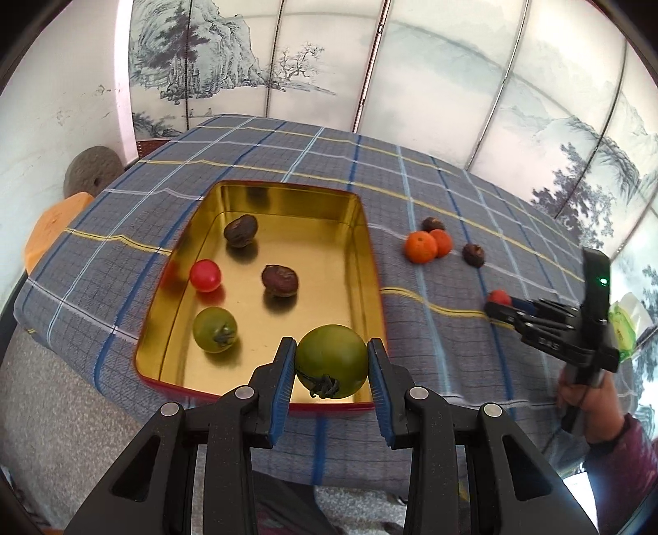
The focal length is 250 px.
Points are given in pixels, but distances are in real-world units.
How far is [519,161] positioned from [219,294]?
1.136m

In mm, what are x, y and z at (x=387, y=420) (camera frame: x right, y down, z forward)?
(17, 42, 64)

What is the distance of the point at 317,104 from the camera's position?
87.5 cm

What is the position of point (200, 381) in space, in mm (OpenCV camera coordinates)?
(-104, 83, 172)

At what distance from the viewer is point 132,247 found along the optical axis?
0.238 meters

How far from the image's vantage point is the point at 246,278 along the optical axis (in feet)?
0.800

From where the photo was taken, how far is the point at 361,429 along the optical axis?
171 mm

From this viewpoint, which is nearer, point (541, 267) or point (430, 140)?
point (541, 267)

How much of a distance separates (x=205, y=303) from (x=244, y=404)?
17.9cm

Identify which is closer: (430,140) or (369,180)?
(369,180)

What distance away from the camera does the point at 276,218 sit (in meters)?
0.306

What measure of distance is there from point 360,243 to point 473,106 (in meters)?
0.901

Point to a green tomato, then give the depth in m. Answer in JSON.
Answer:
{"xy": [331, 360], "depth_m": 0.101}

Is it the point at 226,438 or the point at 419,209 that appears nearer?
the point at 226,438

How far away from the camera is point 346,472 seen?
0.146m

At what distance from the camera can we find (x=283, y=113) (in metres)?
0.974

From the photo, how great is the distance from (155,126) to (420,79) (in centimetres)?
147.2

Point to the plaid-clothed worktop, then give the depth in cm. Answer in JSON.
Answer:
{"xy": [432, 329], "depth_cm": 22.7}

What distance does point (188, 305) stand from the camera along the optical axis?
0.689 feet
